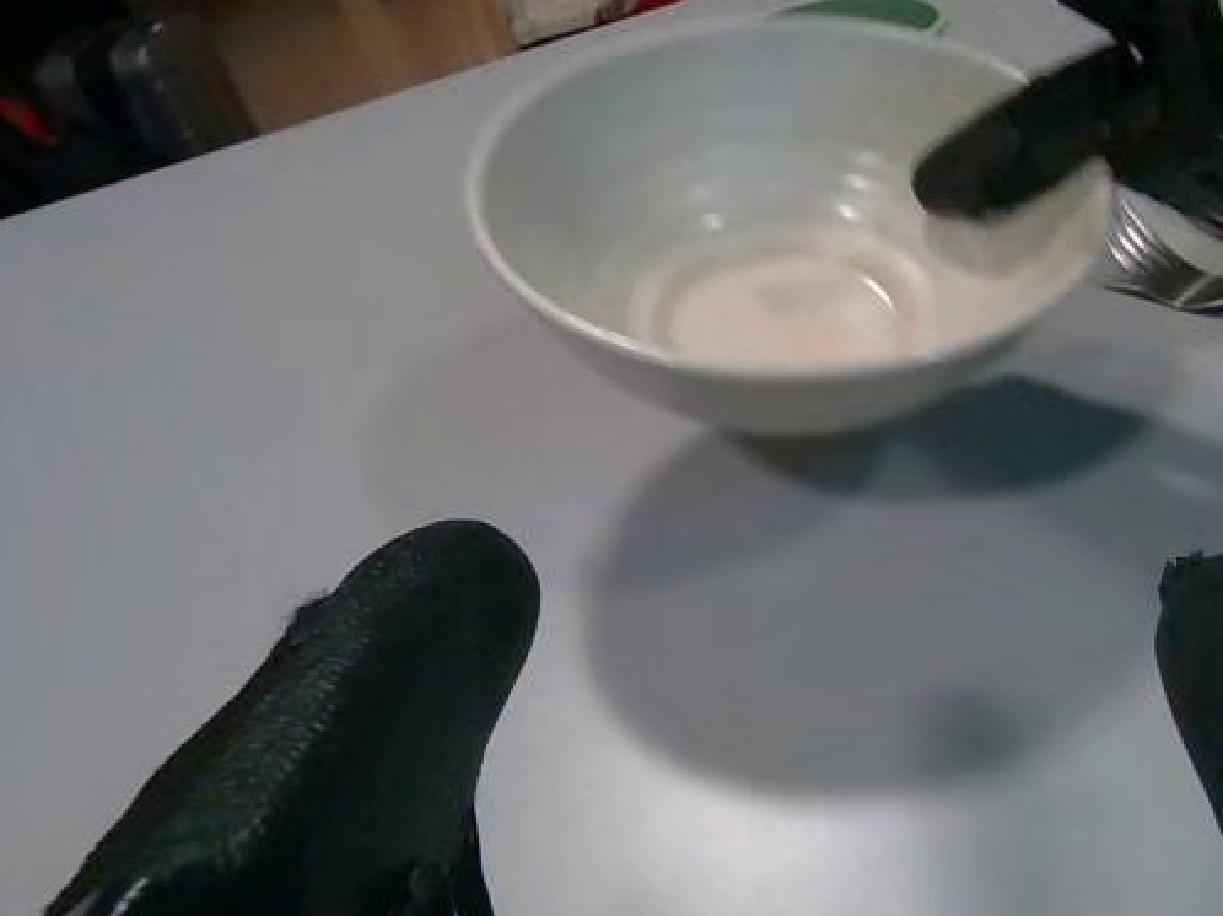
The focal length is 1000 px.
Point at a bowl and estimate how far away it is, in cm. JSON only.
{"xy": [693, 200], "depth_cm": 30.8}
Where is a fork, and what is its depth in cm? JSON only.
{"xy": [1153, 273], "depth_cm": 35.0}
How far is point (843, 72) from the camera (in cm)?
30.1
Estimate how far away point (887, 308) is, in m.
0.296
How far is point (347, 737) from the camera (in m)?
0.065
